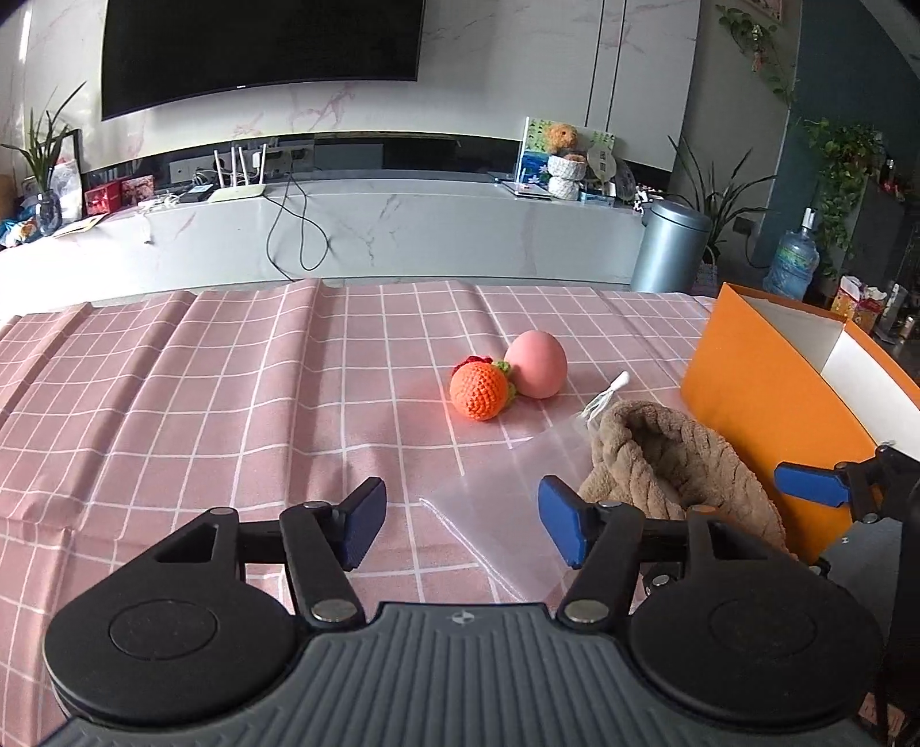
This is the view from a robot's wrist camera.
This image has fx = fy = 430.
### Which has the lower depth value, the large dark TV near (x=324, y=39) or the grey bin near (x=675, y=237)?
Closer: the large dark TV

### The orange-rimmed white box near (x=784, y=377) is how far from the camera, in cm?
About 23.6 centimeters from the camera.

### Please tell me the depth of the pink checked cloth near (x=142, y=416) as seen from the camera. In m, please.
0.272 meters or so.

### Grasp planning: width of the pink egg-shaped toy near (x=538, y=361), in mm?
Looks like 46 millimeters.

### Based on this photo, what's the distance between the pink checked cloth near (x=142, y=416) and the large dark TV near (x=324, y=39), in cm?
Approximately 138.9 centimeters.

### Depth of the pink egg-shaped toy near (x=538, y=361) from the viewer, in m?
0.321 meters, roughly.

